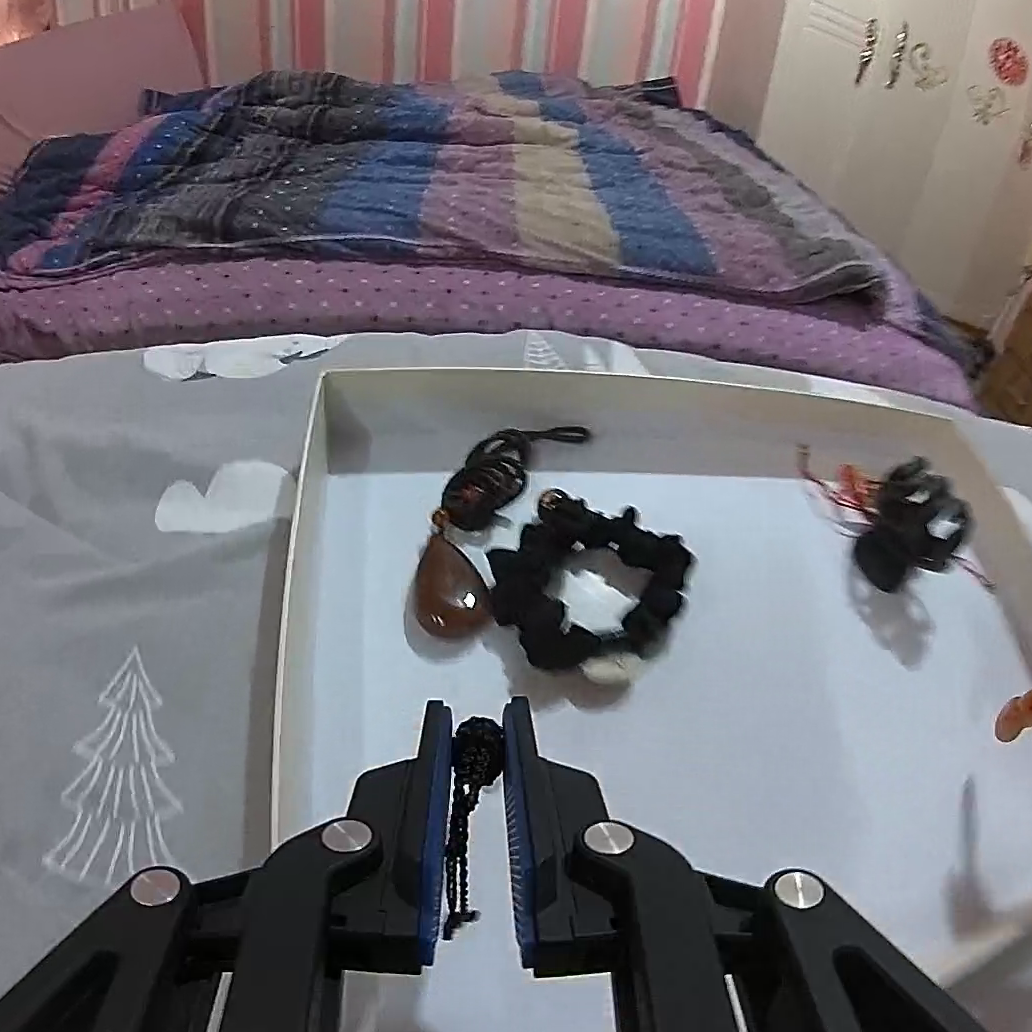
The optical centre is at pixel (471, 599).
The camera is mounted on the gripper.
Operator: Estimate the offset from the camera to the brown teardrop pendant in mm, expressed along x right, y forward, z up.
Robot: (-8, 196, -7)
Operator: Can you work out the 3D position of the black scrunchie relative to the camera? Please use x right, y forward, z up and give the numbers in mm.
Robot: (30, 205, 13)
